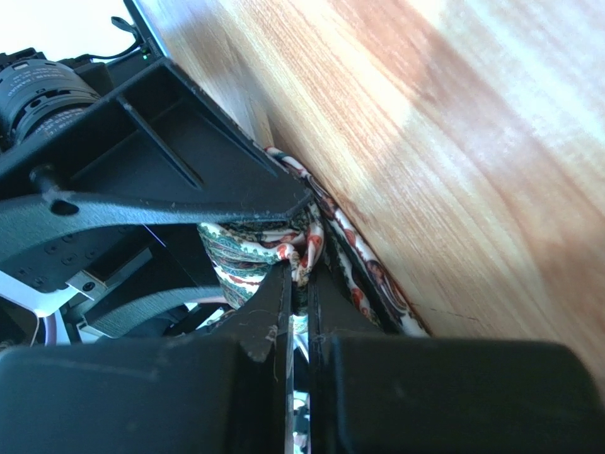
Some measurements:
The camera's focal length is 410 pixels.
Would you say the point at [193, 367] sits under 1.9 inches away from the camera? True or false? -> true
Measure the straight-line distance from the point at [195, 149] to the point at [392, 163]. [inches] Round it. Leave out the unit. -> 3
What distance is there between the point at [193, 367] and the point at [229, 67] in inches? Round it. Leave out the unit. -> 6
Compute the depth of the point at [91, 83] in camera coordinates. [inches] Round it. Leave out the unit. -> 17
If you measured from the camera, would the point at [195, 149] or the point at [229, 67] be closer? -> point at [195, 149]
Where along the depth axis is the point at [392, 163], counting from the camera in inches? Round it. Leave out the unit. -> 3
